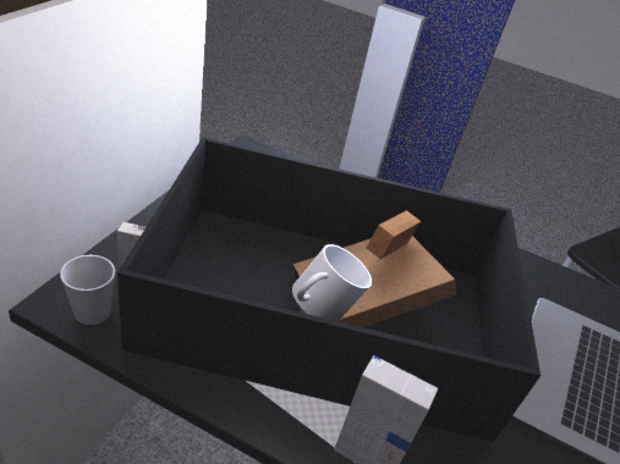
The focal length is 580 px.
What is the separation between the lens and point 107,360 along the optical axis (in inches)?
35.11

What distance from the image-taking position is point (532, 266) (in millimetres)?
1268

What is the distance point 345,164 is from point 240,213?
47.51 inches

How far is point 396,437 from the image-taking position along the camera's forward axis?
0.758m

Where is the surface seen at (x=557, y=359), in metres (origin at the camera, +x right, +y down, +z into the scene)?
(0.442, 0.229, 1.047)

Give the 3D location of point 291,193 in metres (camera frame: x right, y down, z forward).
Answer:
(-0.037, -0.075, 1.157)

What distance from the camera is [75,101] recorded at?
1.087 m

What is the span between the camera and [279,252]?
1.157m

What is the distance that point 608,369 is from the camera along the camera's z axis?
3.441ft

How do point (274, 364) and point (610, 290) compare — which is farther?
point (610, 290)

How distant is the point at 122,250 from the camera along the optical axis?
101.9 cm

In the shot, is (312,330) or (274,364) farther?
(274,364)

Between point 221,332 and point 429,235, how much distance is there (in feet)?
1.653

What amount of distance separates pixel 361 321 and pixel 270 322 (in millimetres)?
186

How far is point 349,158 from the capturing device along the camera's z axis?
91.89 inches

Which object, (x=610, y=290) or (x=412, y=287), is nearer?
(x=412, y=287)

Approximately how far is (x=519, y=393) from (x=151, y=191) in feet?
3.256
